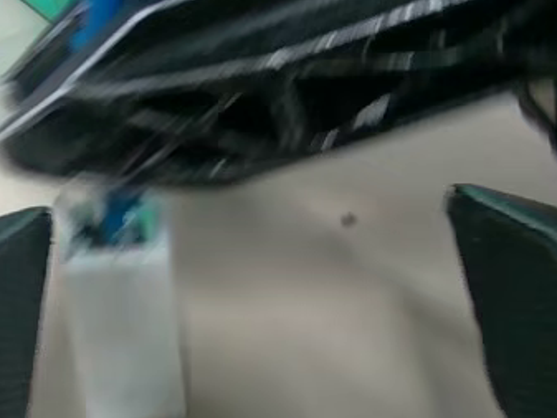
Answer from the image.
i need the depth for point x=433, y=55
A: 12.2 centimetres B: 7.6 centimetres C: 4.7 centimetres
B
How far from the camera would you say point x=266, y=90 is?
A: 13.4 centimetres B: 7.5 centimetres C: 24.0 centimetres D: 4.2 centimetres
B
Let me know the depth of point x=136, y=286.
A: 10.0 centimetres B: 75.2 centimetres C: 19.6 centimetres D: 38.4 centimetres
A
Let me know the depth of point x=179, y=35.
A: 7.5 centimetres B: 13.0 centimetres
A
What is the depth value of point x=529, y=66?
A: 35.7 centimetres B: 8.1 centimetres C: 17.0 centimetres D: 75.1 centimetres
B
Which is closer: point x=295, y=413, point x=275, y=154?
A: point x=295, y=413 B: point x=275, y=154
B
